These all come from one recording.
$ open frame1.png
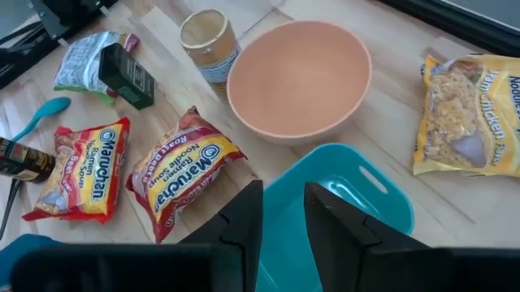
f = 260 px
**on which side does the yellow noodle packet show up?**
Right

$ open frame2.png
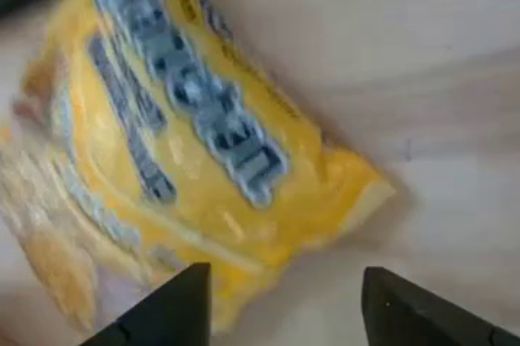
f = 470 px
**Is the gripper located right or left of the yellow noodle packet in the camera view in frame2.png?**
Right

